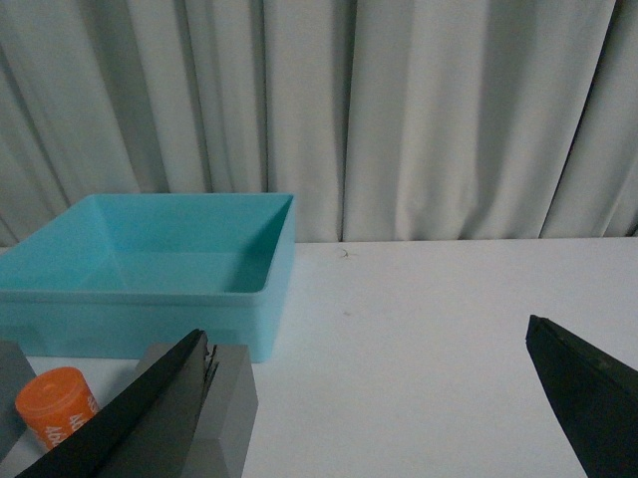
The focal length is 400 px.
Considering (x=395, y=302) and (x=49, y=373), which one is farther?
(x=395, y=302)

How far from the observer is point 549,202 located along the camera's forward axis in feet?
1.998

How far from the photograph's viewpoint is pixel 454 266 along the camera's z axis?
59.7 cm

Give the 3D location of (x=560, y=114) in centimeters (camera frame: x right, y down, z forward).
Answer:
(32.2, -17.4, 52.5)

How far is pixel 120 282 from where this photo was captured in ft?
1.885

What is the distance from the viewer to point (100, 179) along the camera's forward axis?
1.949ft

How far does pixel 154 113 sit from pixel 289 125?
17.9 cm

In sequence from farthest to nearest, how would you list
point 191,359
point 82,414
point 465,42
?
point 465,42 > point 82,414 > point 191,359

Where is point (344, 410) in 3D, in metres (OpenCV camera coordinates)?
(0.025, 0.164, 0.389)

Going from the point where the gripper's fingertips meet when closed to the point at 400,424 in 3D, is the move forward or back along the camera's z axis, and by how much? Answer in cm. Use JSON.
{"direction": "forward", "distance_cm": 27.4}

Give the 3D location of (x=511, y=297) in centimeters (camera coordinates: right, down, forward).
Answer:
(26.0, 7.2, 53.3)

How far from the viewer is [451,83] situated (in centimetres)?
51.5

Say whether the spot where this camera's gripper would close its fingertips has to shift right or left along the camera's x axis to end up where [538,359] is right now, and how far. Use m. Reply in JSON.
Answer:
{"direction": "right", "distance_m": 0.046}

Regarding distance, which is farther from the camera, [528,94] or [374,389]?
[528,94]

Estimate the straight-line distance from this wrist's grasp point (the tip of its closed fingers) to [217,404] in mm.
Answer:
236

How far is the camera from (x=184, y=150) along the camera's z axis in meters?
0.565

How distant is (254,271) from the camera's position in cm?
59.2

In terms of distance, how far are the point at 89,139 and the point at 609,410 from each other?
640mm

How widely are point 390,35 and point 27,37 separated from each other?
43.8cm

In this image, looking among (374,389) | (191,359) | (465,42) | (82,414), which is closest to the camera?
(191,359)

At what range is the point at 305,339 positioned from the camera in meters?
0.473

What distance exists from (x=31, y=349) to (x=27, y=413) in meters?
0.180

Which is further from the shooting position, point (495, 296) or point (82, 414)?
point (495, 296)

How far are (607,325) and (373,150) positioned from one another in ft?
1.215

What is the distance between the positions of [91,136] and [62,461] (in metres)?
0.599

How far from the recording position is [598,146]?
21.71 inches

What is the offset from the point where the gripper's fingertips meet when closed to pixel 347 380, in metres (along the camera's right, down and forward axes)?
(0.022, 0.123, 0.319)
